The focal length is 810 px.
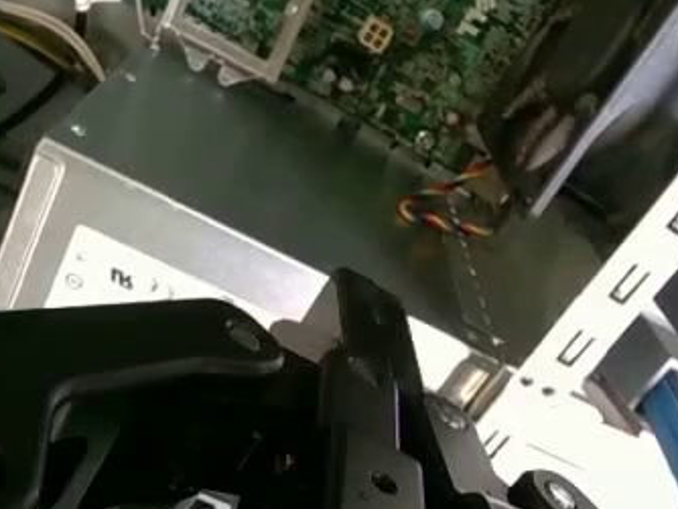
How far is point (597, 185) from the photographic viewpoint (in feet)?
0.70

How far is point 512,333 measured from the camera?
240 millimetres

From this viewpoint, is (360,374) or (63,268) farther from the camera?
(63,268)

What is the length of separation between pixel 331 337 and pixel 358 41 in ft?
0.74

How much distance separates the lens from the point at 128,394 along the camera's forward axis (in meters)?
0.09

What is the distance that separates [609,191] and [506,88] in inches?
3.36

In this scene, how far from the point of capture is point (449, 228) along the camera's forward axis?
29.9cm

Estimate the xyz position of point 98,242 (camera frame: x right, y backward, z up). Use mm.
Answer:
(-65, -216, 3)

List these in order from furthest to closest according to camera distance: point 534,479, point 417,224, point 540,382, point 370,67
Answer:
1. point 370,67
2. point 417,224
3. point 540,382
4. point 534,479

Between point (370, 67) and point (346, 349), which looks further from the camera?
point (370, 67)

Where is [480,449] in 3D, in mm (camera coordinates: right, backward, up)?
(21, -118, -29)

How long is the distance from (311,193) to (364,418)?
0.17m

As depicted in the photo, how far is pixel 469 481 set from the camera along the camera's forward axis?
0.346ft

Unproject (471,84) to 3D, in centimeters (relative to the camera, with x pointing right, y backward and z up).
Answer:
(5.5, -34.3, 7.0)

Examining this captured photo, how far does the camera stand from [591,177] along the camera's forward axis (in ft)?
0.70

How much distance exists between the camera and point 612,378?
15.55 inches

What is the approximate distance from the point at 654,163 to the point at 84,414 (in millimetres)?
164

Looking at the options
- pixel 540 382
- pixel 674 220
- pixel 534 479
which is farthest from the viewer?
pixel 540 382

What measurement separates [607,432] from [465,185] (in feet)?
0.36

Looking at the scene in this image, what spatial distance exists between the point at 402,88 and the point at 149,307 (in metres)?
0.25

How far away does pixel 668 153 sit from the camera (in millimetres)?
202

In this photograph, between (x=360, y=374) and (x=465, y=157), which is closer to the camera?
(x=360, y=374)

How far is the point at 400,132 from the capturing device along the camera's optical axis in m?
0.35
